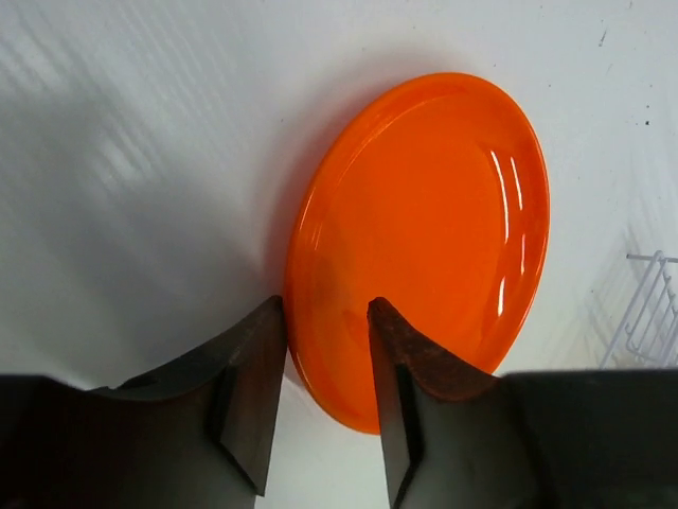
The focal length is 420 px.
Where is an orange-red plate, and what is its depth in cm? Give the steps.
Pixel: (424, 223)
Opposite edges: (340, 422), (493, 85)
Apparent size = √((493 − 340)² + (422 − 85)²) = 370 px
Physical size ≈ 14.3 cm
Distance from the camera = focal length × physical size / apparent size = 420 × 14.3 / 370 = 16.2 cm
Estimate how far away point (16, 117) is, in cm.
9.7
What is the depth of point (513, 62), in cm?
19.3
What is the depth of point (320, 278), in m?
0.15
